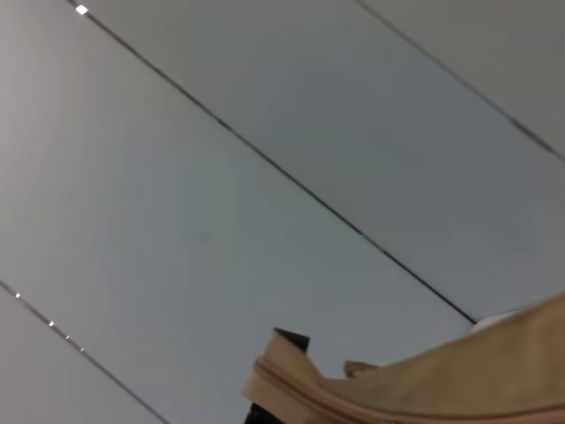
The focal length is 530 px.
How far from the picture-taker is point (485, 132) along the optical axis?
1.794 ft

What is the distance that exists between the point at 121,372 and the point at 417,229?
461 mm

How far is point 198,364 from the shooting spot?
0.772m

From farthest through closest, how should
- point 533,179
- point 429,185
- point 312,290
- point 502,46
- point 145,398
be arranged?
point 312,290
point 145,398
point 429,185
point 533,179
point 502,46

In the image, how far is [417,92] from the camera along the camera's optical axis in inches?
22.37

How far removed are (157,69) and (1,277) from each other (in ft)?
1.316

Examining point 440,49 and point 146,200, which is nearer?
point 440,49

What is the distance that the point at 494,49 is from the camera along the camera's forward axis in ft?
1.555

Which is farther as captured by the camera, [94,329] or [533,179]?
[94,329]

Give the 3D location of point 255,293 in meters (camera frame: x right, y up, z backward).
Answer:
(-0.050, -0.123, -0.815)

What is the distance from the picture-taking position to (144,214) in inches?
32.39

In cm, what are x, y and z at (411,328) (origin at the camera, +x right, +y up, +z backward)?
(19.4, -18.1, -84.3)

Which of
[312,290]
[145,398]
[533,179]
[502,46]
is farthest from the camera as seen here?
[312,290]

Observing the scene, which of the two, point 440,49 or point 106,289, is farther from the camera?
point 106,289

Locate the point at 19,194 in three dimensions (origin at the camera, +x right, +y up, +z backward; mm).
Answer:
(-399, 27, -801)

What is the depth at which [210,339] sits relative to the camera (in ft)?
2.574

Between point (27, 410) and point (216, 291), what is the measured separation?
294 mm

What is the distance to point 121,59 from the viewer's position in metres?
0.889

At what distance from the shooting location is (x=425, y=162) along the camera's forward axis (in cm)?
64.2

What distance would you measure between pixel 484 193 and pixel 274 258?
0.343 meters

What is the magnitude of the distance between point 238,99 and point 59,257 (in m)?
0.351

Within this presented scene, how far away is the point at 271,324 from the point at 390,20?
18.57 inches

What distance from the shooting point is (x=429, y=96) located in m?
0.562
